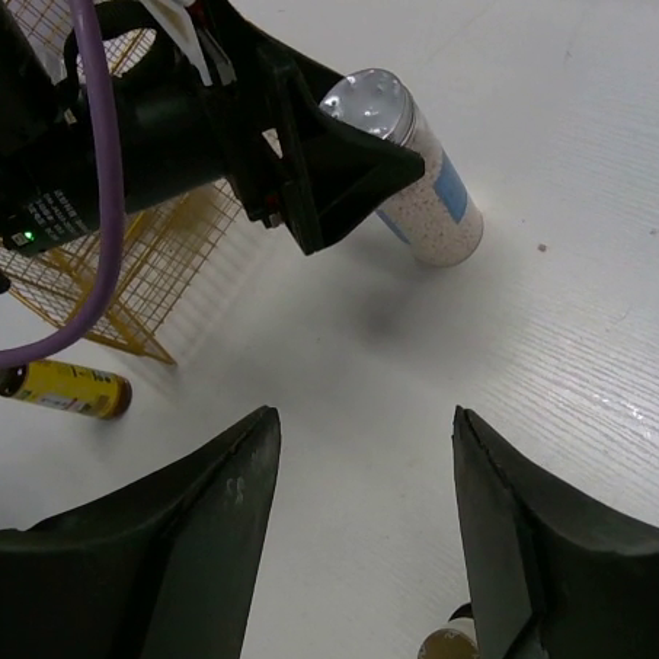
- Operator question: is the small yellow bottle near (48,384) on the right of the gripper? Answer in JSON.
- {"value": false}
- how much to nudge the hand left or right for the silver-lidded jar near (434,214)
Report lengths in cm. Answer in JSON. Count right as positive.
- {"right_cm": 3.3}
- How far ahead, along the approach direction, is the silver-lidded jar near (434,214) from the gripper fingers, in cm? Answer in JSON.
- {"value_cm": 22.3}
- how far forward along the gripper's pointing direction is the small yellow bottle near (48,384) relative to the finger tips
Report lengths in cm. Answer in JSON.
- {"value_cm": 19.3}
